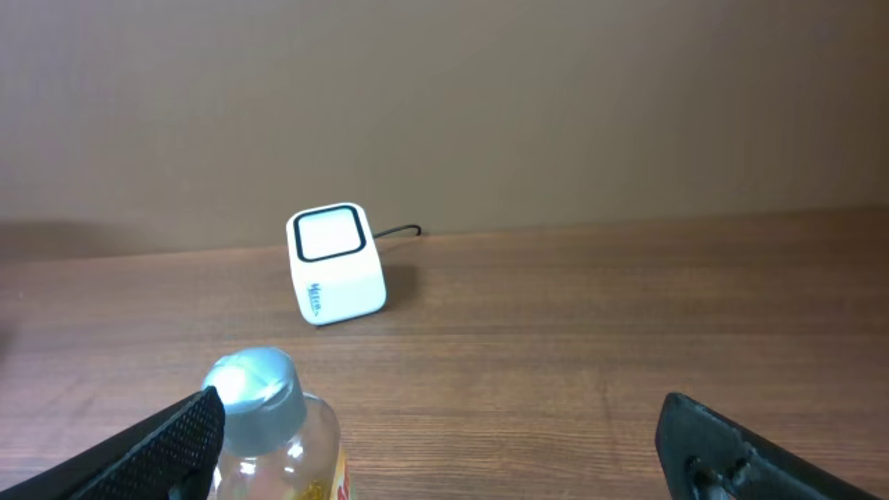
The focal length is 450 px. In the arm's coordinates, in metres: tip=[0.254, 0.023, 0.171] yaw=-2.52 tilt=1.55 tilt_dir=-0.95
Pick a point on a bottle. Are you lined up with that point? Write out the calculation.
Bottle: at (279, 465)
Spot straight below the gripper: below the image
Gap right in the image ~ -0.059 m
Gap up in the image ~ 0.034 m
Image right, in the arm's axes = (cos(yaw), sin(yaw)) = (cos(-2.52), sin(-2.52)) = (-0.813, -0.582)
Image up, in the arm's axes = (-sin(yaw), cos(yaw)) = (0.582, -0.813)
Move = gap right * image right + gap up * image up = -0.059 * (-0.813, -0.582) + 0.034 * (0.582, -0.813) = (0.068, 0.007) m
Target = tip + move = (0.254, 0.023) + (0.068, 0.007) = (0.322, 0.030) m
Distance to move = sqrt(0.068**2 + 0.007**2) = 0.068 m
Lined up (within 0.02 m)? 0.068 >= 0.02, so no
